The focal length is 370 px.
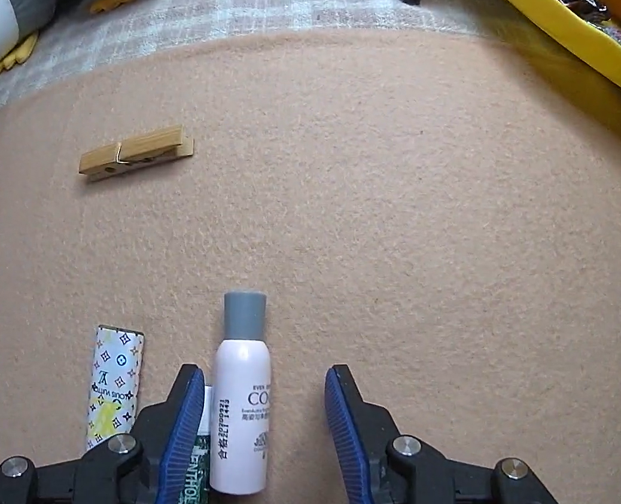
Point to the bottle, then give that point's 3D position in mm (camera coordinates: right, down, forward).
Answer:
[241,417], at (-21, 53, 110)

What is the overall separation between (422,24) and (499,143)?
8.3 centimetres

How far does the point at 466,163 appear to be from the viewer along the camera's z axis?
146 millimetres

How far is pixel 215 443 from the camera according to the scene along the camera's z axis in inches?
4.27

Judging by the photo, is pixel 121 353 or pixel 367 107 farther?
pixel 367 107

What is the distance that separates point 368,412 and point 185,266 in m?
0.10

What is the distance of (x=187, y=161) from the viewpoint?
15.9 centimetres

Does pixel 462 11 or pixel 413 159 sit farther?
pixel 462 11

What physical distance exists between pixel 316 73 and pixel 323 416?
0.500 ft

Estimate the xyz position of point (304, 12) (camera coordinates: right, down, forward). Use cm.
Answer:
(0.1, -13.9, 18.2)

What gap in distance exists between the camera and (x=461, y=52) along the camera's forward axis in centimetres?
16.4

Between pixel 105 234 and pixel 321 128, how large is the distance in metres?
0.11

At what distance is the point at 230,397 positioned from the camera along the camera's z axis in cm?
11.2

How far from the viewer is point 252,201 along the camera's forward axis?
150 millimetres

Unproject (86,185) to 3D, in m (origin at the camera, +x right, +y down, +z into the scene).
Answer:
(-0.114, -0.036, 0.163)

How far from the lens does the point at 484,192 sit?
0.467 ft

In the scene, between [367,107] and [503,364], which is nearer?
[503,364]

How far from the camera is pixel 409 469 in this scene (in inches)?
2.60
